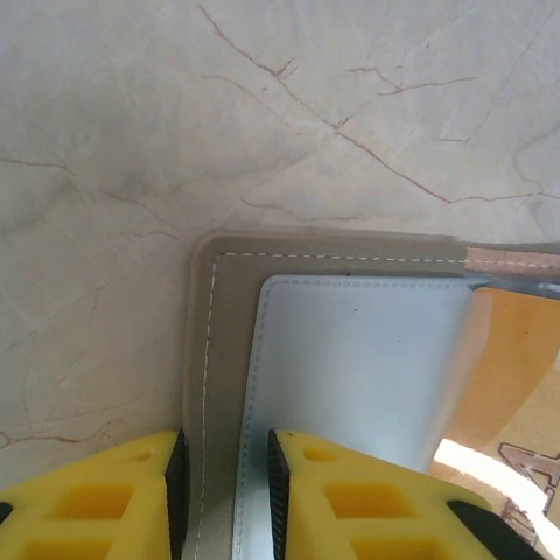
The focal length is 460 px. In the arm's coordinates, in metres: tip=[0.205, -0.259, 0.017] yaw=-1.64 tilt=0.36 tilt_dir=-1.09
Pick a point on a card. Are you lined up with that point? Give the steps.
Card: at (534, 373)
Where the gripper would land: (226, 451)
Gap right in the picture ~ 0.064 m
Gap up in the picture ~ 0.012 m
Picture right, in the arm's axes = (cos(yaw), sin(yaw)) = (cos(-1.64), sin(-1.64)) = (-0.069, -0.998)
Picture up, in the arm's axes = (-sin(yaw), cos(yaw)) = (0.998, -0.069)
Move = gap right * picture right + gap up * picture up = 0.064 * (-0.069, -0.998) + 0.012 * (0.998, -0.069) = (0.008, -0.065) m
New position = tip + move = (0.205, -0.259) + (0.008, -0.065) = (0.213, -0.324) m
Distance to move = sqrt(0.008**2 + (-0.065)**2) = 0.065 m
Lined up (within 0.02 m)? 0.065 >= 0.02, so no
